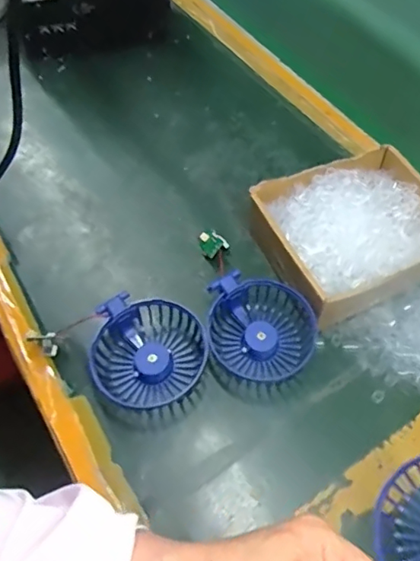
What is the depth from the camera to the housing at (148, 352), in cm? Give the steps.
Edge pixels: (88, 353), (208, 353)
Actual span across the view ≈ 10.0 cm
Span in the image = 208 - 88 = 120 px
Focal length ≈ 520 px
Distance = focal length · actual span / span in the image = 520 · 10.0 / 120 = 43.3 cm
